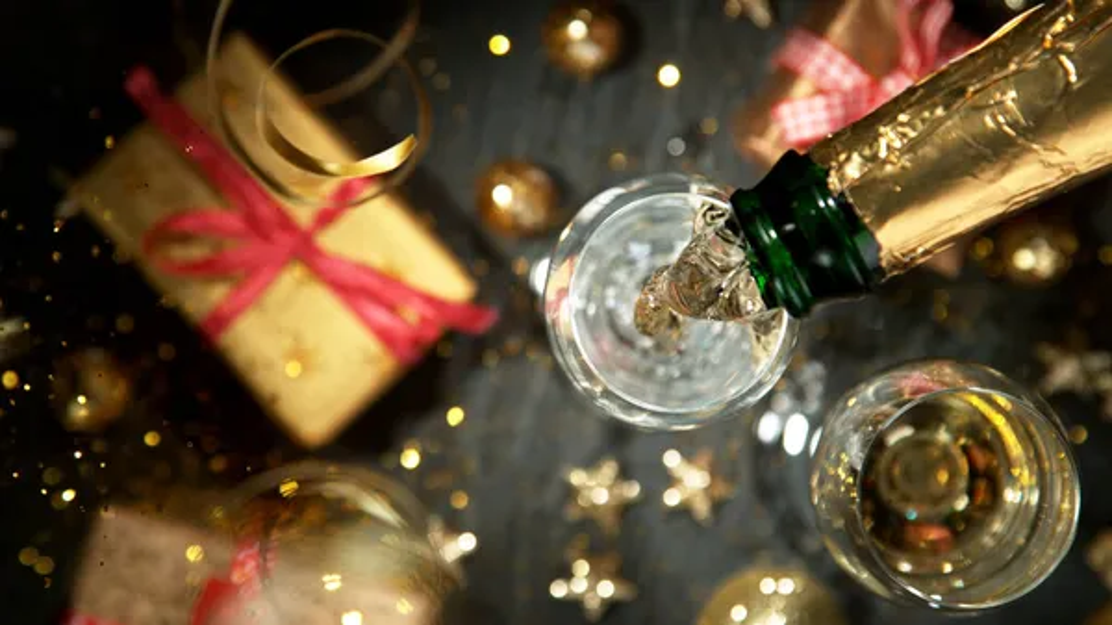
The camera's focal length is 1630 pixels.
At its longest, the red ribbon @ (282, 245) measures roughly 14.3 cm.
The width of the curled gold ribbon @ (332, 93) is 5.6 cm.
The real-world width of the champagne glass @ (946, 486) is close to 7.4 cm.
